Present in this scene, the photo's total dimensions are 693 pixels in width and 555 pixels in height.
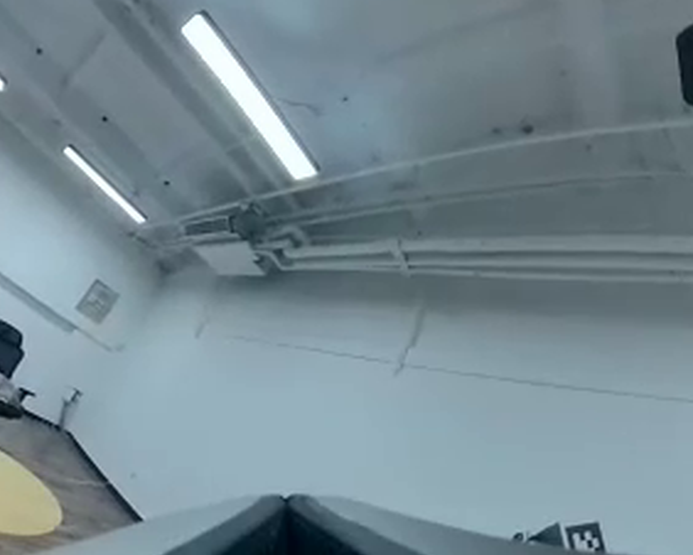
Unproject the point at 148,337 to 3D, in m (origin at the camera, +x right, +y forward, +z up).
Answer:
(-3.055, 5.175, -0.921)

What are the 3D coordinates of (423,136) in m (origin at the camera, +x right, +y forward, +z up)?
(0.713, 3.276, 1.279)

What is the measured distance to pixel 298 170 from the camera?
105.34 inches

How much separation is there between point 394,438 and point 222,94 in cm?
347.2

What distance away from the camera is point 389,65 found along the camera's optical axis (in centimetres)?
281.2

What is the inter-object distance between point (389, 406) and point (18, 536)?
8.446 ft

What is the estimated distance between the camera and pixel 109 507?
2.975 meters

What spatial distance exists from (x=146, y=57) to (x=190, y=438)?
3.875 metres

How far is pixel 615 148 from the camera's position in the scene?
8.677ft

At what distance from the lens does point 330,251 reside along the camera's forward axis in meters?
3.343

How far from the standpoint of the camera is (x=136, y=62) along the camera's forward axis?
3.185 meters

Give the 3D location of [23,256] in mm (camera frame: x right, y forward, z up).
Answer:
(-4767, 4302, 386)

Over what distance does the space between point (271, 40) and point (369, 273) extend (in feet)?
7.897

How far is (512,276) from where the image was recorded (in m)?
2.653

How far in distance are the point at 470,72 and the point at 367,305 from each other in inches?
87.77

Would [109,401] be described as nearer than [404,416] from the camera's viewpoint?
No

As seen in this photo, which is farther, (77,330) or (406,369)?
(77,330)

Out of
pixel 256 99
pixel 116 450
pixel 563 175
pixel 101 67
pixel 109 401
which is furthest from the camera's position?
pixel 109 401

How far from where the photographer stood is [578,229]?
2.998 meters

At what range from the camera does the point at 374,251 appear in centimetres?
303.7

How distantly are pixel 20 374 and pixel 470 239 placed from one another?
6210 millimetres

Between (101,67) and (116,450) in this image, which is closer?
(101,67)

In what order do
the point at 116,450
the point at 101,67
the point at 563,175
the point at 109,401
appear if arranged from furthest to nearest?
the point at 109,401, the point at 116,450, the point at 101,67, the point at 563,175
